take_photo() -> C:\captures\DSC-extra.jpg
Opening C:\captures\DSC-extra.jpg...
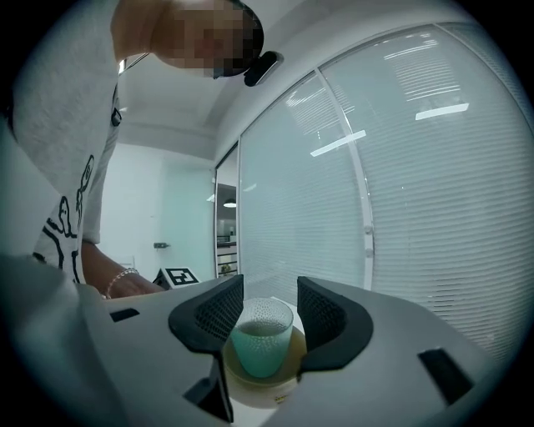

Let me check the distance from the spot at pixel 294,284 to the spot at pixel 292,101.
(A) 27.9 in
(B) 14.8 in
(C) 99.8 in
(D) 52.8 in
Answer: (D) 52.8 in
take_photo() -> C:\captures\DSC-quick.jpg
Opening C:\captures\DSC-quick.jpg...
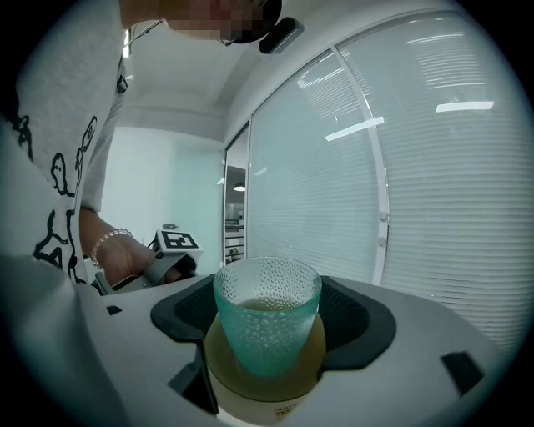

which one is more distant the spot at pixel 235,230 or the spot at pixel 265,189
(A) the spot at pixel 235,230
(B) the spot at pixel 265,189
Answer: (A) the spot at pixel 235,230
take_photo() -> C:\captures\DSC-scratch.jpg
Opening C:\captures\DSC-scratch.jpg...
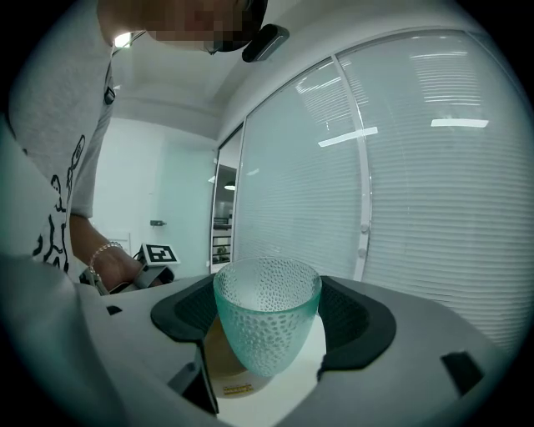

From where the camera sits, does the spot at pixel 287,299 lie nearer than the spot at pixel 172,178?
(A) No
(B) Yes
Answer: (B) Yes
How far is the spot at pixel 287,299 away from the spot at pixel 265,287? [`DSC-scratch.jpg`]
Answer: 0.9 in.
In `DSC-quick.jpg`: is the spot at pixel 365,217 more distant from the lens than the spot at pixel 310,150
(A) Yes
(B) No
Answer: (B) No
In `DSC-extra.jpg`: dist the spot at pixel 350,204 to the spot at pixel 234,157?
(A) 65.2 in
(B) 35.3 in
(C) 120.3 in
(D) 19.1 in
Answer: (A) 65.2 in
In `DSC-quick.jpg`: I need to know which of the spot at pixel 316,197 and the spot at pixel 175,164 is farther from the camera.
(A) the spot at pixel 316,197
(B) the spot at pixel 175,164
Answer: (B) the spot at pixel 175,164
